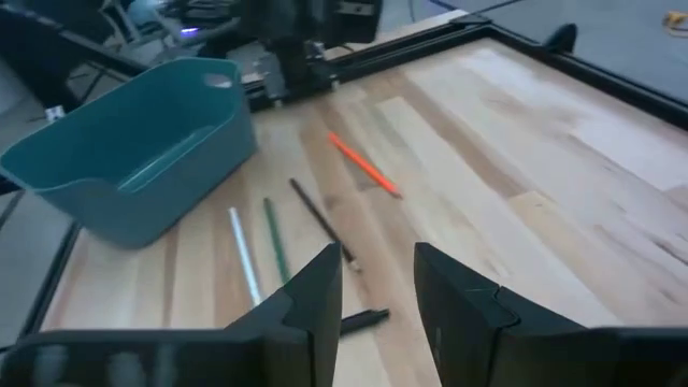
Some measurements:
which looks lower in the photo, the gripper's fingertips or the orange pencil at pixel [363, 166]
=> In the photo, the gripper's fingertips appear lower than the orange pencil at pixel [363, 166].
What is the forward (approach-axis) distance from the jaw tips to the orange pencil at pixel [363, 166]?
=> 13.1 in in the pointing direction.
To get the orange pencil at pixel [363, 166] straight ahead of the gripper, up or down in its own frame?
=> Shift down.
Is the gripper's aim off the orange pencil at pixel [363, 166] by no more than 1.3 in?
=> nope
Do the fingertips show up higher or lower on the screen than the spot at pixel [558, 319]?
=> The fingertips are higher in the picture.
